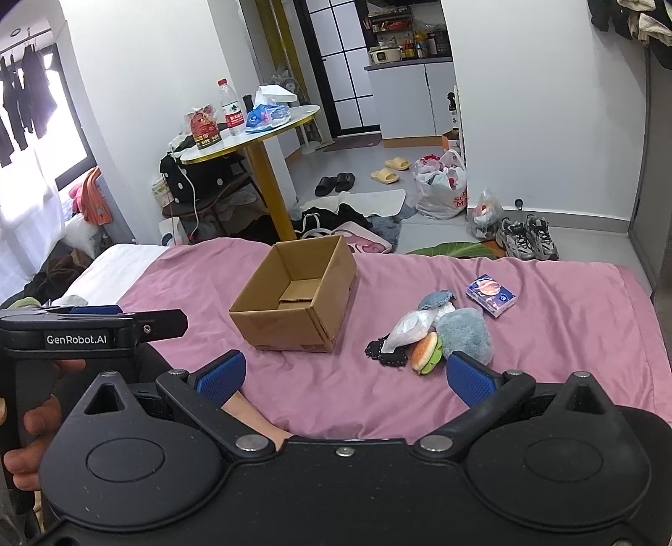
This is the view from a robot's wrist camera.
Is distance camera to pixel <117, 240> smaller than 3 m?
Answer: yes
How far into the scene is pixel <80, 339>, counting from the camera? Answer in a sentence.
Answer: I'd say 0.11 m.
Estimate depth: pixel <205, 68>. Tell me briefly.
Answer: Depth: 1.26 m.
Now determine: pixel <303, 85> or pixel <400, 223>, which is farther from the camera? Answer in a sentence.
Answer: The more distant is pixel <303, 85>.
